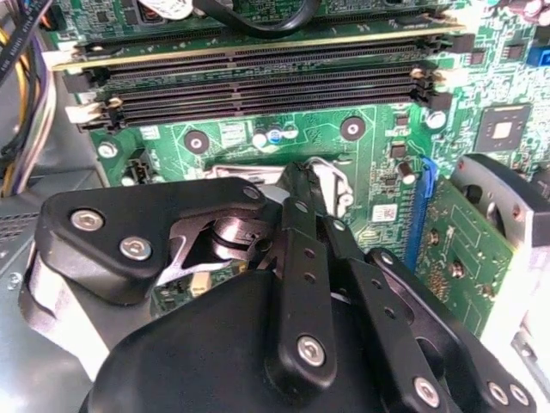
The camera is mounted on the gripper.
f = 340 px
<question>Could you check if the surface at x=55, y=79 is closer to the camera than 8 inches? Answer in JSON.</question>
<answer>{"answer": true}</answer>
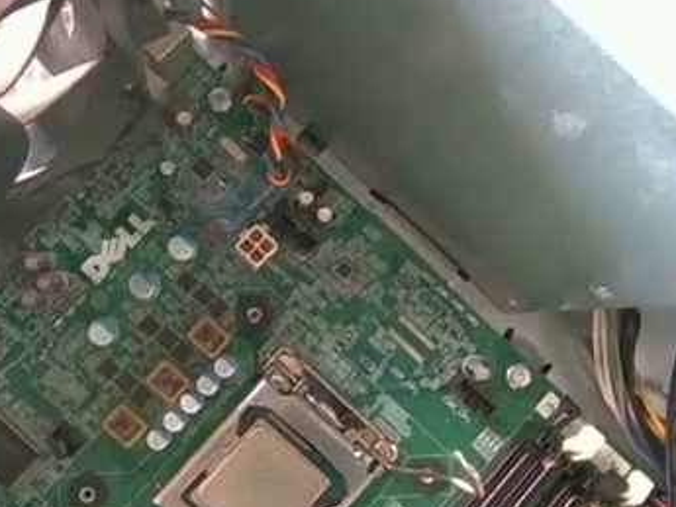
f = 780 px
<question>Could you check if the surface at x=95, y=400 is closer to the camera than 4 inches? Answer in JSON.</question>
<answer>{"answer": false}</answer>
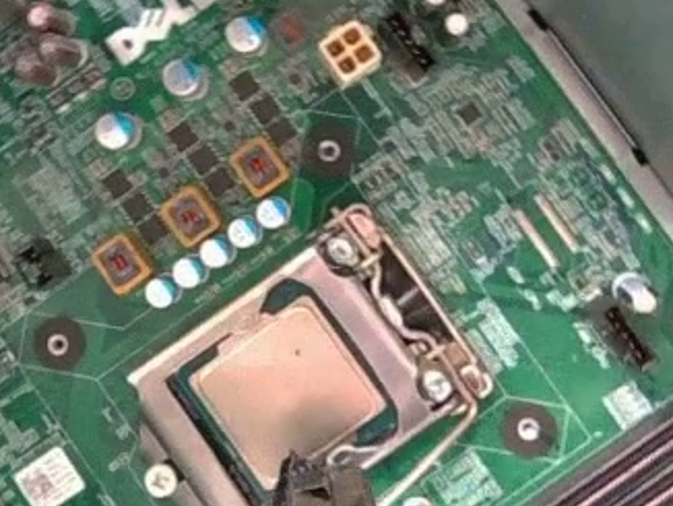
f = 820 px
<question>Could you check if the surface at x=223, y=174 is closer to the camera than 2.9 inches? Answer in JSON.</question>
<answer>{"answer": false}</answer>
